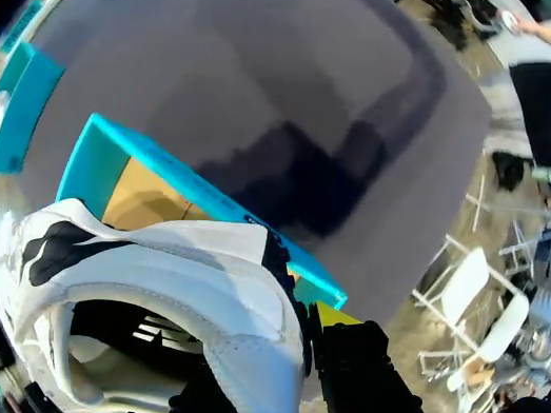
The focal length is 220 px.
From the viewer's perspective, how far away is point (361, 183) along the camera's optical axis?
0.35m

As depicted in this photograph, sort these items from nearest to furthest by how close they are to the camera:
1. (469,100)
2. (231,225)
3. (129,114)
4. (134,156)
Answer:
(231,225) → (134,156) → (129,114) → (469,100)

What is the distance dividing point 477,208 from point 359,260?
1.68 m

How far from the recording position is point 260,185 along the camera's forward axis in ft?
1.12

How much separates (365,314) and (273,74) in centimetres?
47.2

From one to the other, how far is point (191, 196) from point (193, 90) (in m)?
0.23

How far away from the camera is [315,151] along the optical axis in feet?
1.13

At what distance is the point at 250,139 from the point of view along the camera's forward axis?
337mm

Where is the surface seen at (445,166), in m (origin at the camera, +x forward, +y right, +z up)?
(0.366, 0.354, 0.089)

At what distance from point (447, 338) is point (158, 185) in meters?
2.43

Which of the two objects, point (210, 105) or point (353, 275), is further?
point (353, 275)

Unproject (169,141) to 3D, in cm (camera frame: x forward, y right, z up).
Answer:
(32.7, -17.6, 10.7)

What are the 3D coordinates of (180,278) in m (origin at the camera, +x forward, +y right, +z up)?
(0.078, -0.038, -0.027)

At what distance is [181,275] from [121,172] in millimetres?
343

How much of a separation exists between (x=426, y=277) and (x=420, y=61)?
1.42m

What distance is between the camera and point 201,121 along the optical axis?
1.080 feet

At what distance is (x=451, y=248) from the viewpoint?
1.24 m

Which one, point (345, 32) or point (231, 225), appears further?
point (345, 32)

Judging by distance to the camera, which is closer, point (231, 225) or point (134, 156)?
point (231, 225)

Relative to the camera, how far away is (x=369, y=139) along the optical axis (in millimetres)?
350

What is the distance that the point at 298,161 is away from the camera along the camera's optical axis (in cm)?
34.5

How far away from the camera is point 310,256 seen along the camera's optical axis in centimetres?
33.3

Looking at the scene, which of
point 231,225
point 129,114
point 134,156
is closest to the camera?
point 231,225
